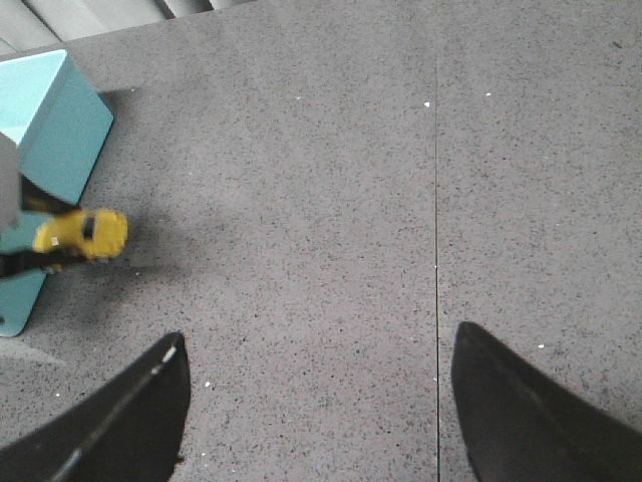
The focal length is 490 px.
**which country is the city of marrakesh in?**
morocco

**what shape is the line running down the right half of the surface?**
straight and thin

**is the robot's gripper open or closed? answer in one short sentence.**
the gripper's two fingers are spread open.

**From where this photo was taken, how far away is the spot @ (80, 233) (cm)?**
~44.7 centimeters

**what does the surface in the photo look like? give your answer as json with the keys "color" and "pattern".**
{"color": "grey", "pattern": "speckled"}

